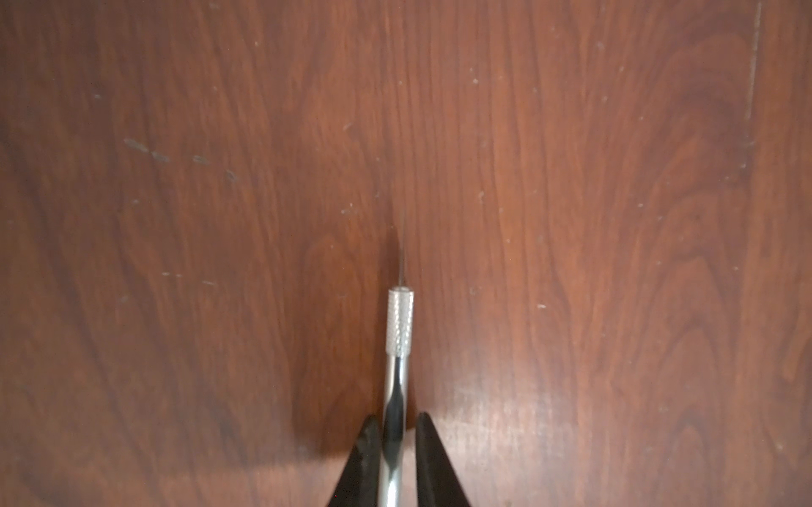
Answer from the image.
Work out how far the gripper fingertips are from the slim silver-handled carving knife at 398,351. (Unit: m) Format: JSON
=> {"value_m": 0.024}
